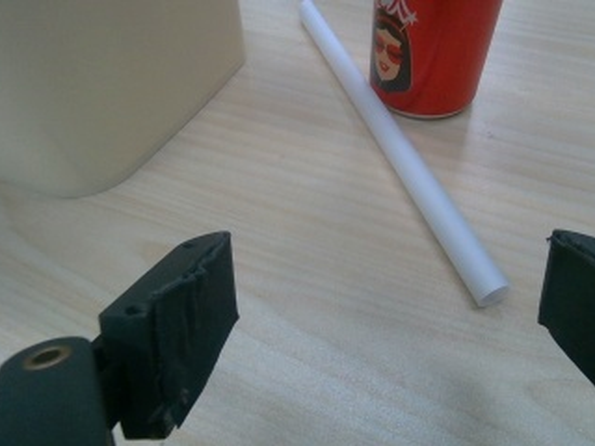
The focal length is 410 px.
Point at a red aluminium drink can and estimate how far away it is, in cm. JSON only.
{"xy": [432, 32], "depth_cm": 17.1}
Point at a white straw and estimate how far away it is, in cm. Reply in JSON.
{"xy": [484, 279], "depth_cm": 14.4}
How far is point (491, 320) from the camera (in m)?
0.142
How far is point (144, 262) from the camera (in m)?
0.153
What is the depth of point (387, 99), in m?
0.201
